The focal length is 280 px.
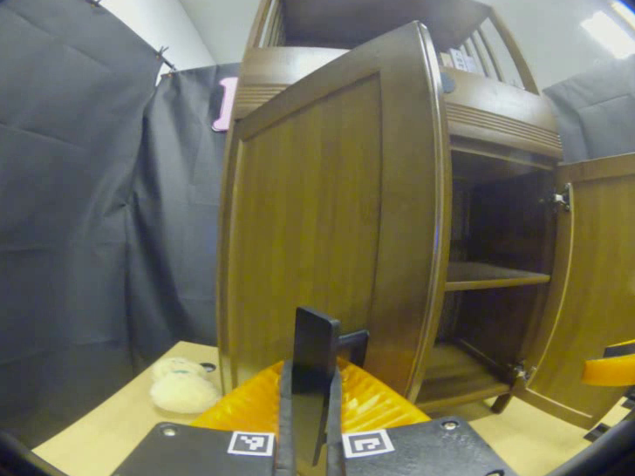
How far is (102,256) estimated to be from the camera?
92.3 cm

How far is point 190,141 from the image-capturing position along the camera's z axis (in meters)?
1.10

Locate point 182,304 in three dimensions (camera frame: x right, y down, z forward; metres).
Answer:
(-0.578, 0.338, 1.082)

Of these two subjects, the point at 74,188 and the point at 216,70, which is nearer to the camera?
the point at 74,188

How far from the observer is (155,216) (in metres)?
1.07

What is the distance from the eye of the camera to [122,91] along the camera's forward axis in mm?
941

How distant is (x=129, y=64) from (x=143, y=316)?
1426 millimetres

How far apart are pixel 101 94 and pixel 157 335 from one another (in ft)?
4.15

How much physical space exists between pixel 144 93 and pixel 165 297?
46.60 inches

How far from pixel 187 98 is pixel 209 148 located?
1.174ft

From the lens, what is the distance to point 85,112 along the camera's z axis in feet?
2.49

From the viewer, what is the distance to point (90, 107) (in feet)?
2.54

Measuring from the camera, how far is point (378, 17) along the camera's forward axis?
0.46 meters

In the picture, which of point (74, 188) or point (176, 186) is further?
point (176, 186)

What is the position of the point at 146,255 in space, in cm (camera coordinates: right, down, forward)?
(-74.8, 9.9, 105.9)

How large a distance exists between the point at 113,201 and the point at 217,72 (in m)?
0.89

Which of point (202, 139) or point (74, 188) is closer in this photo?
point (74, 188)

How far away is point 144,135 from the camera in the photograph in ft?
3.45

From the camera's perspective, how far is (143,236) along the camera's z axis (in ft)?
3.47

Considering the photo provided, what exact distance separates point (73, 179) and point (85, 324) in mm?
670

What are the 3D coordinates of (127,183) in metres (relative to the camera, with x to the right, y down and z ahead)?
(-0.838, -0.266, 1.009)
